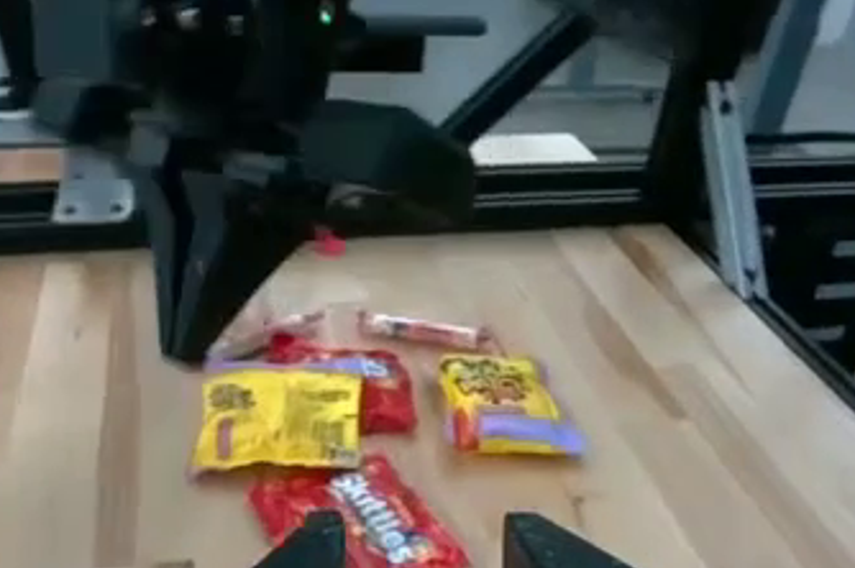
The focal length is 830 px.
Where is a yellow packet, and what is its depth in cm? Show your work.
Pixel: (280, 410)
Edges: (203, 419), (357, 419)
Size in pixels = 357 - 203 = 154 px
Physical size ≈ 7.7 cm
Distance = focal length * physical size / size in pixels = 830 * 7.7 / 154 = 41.5 cm
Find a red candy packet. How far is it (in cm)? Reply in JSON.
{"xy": [405, 556], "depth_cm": 35.7}
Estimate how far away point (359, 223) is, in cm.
58.8
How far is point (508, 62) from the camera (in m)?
0.545
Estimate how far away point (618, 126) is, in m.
3.105
